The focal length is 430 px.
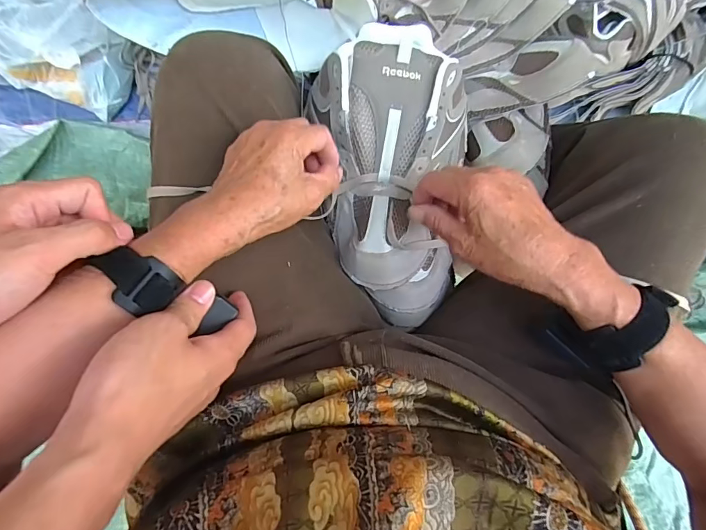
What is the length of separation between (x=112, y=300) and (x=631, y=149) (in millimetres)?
442

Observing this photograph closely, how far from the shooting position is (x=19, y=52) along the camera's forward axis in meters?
0.644

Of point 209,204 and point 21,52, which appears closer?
point 209,204

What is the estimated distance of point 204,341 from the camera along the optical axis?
263 millimetres

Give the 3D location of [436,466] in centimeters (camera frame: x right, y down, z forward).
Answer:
(4.3, 10.3, 22.1)

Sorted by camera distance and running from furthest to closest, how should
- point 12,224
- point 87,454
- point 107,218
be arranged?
point 107,218
point 12,224
point 87,454

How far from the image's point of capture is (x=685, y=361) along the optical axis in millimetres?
273

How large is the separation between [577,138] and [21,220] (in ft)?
1.516

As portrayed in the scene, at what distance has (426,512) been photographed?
211mm

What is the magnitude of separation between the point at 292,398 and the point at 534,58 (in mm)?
416

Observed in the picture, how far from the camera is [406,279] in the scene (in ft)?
1.320

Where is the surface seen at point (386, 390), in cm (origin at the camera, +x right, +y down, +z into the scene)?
(2.2, 8.5, 29.4)

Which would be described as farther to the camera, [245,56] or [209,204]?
[245,56]

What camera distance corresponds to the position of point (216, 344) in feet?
0.880

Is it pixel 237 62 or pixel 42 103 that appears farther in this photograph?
pixel 42 103

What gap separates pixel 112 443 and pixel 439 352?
10.07 inches

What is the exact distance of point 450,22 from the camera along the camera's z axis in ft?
1.522

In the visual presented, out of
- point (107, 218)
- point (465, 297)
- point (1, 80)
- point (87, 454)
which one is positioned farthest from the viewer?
point (1, 80)

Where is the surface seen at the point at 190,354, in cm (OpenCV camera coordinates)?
(-9.1, 5.0, 24.3)

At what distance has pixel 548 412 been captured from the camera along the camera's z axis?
0.350 metres

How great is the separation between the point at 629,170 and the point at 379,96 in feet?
0.792

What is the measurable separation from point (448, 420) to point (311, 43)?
44.7 centimetres

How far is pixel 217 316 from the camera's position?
1.000ft
